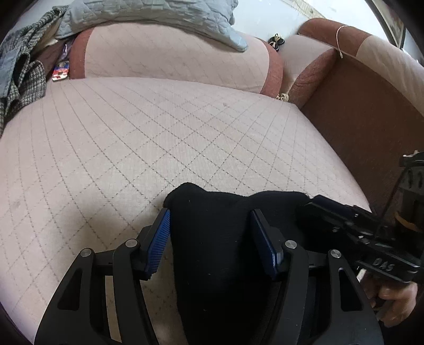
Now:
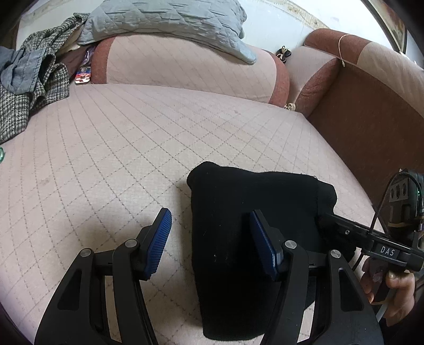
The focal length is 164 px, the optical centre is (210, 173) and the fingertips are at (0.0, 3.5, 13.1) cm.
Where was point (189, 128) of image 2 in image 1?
[169, 127]
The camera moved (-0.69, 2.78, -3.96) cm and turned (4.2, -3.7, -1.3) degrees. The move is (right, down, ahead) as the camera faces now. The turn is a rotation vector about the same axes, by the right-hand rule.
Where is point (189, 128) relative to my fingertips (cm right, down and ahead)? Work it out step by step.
Same point in image 1: (169, 127)
Lens distortion: small
Without the rotation = (169, 127) rotated by (-4.2, 3.7, 1.3) degrees = (182, 139)
Shift in y = 139 − 128 = 11 px
Pixels from centre = 139 − 173 = -34 px
Depth = (focal length × move down − pixels from centre × move ahead) / shift = (164 × 2.78 − (-34) × (-3.96)) / 11 = (455.92 − 134.64) / 11 = 321.28 / 11 = 29.2 cm
Right of the camera ≈ -3.9 cm
Down from the camera ≈ -8.3 cm
Offset = (right, down, depth) − fingertips = (-3.9, -8.3, 29.2) − (0.0, 3.5, 13.1) = (-3.9, -11.8, 16.1) cm
Would the fingertips close on that exact spot? no
